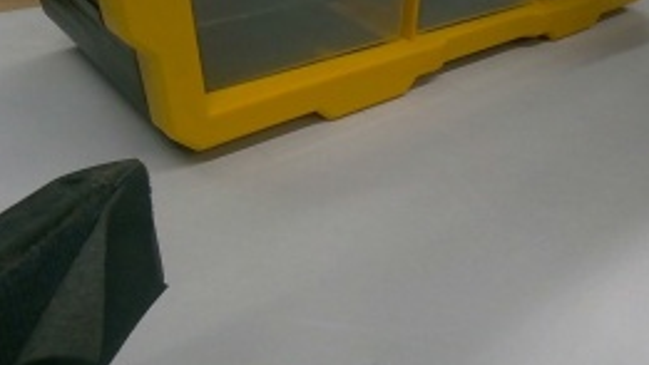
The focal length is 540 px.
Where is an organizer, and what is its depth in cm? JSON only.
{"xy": [252, 21], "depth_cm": 22.0}
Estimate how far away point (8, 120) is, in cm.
24.0
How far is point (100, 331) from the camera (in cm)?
7.1
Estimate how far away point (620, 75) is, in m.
0.340
